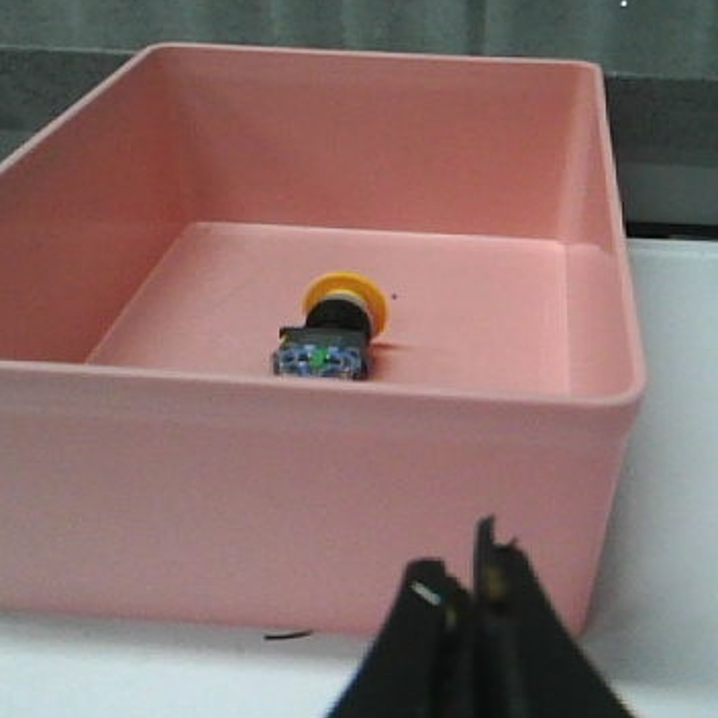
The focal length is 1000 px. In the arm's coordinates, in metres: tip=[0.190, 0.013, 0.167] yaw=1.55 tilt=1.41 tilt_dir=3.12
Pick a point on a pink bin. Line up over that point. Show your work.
Pink bin: pixel (70, 427)
Where the gripper would land: below the picture
Offset right in the picture ≈ -0.110 m
Offset up in the picture ≈ 0.151 m
Picture right, in the arm's axes = (cos(yaw), sin(yaw)) = (cos(1.55), sin(1.55)) = (0.021, 1.000)
Picture up, in the arm's axes = (-sin(yaw), cos(yaw)) = (-1.000, 0.021)
Move = offset right × picture right + offset up × picture up = -0.110 × (0.021, 1.000) + 0.151 × (-1.000, 0.021) = (-0.153, -0.107) m
New position = tip + move = (0.190, 0.013) + (-0.153, -0.107) = (0.037, -0.094) m
Distance to move = √((-0.153)² + (-0.107)²) = 0.187 m
Lined up already (within 0.02 m)? 0.187 ≥ 0.02, so no
